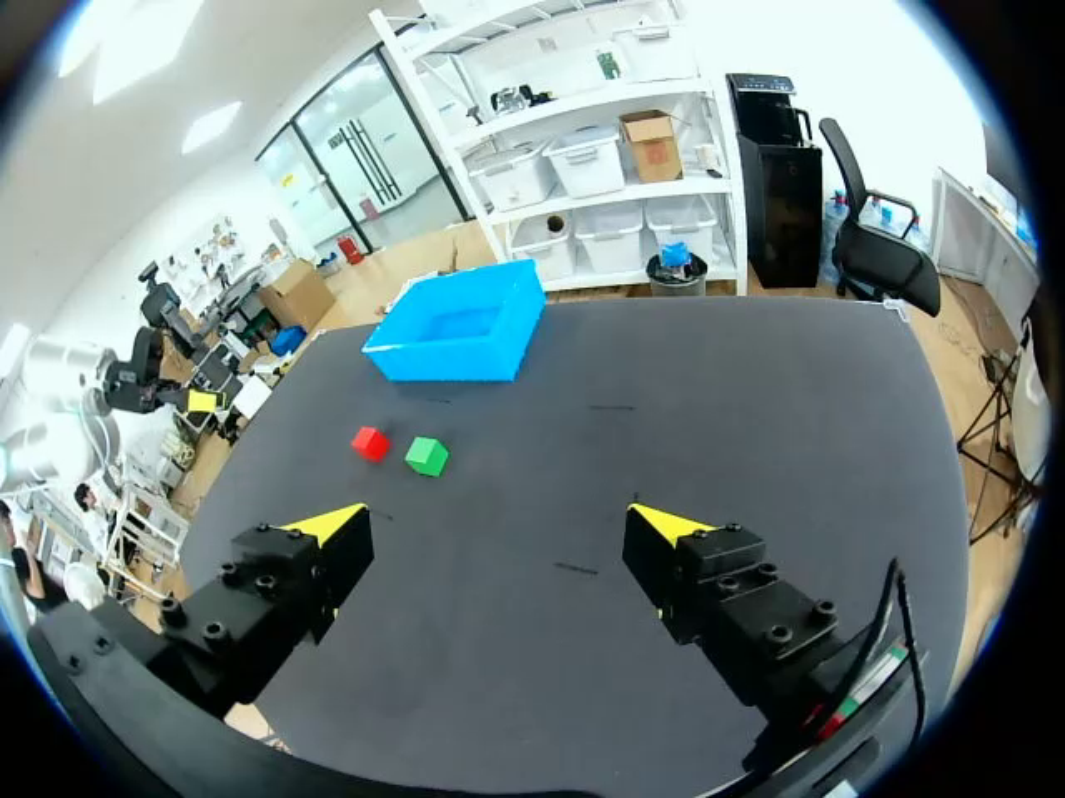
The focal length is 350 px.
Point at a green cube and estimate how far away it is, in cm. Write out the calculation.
Position in the image: (426, 456)
Opposite edges: (408, 449), (445, 464)
Size in pixels = sqrt((445 - 408)**2 + (464 - 449)**2) = 40 px
True size ~ 4.3 cm
Depth = focal length * true size / size in pixels = 350 * 4.3 / 40 = 37.6 cm
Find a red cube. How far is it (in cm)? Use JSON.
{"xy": [371, 444], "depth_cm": 40.4}
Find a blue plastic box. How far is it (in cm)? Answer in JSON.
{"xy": [463, 325], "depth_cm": 54.2}
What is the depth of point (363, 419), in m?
0.48
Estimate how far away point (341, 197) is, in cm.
344.2
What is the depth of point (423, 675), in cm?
21.6
